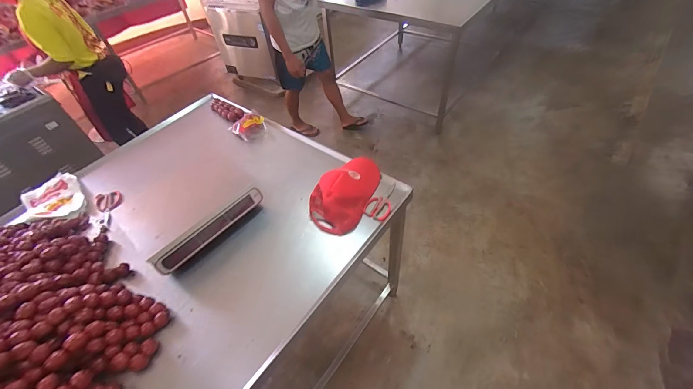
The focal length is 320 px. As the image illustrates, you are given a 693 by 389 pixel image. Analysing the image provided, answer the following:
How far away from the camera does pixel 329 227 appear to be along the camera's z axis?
103.0 centimetres

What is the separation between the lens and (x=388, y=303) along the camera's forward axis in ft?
5.830

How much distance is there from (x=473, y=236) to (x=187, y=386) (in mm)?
1795

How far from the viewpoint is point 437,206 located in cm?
232.9

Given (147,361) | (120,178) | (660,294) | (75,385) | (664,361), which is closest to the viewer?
(75,385)

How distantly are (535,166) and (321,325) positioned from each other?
1807mm

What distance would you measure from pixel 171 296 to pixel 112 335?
0.156 metres

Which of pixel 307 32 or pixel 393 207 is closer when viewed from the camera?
pixel 393 207

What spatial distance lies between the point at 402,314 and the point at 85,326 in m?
1.385

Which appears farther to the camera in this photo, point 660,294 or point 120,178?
point 660,294

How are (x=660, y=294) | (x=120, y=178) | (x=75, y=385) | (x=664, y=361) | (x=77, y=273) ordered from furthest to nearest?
(x=660, y=294)
(x=664, y=361)
(x=120, y=178)
(x=77, y=273)
(x=75, y=385)

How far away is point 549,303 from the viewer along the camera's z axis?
5.662ft

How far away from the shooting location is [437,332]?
1645 millimetres

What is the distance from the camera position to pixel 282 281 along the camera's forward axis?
0.955 meters

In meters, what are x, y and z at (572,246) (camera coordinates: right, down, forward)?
(1.389, 0.321, 1.943)

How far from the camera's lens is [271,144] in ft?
4.615

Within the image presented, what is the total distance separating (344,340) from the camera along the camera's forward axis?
183.9 cm

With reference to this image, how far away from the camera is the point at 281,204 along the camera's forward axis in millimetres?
1084

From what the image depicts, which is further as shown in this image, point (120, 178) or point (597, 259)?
point (597, 259)

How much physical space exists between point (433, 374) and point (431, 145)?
1769 mm

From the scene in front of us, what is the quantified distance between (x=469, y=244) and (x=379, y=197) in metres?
1.225

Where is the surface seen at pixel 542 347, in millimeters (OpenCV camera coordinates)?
(975, 764, 1570)

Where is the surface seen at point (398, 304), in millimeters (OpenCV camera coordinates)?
(290, 621, 1773)
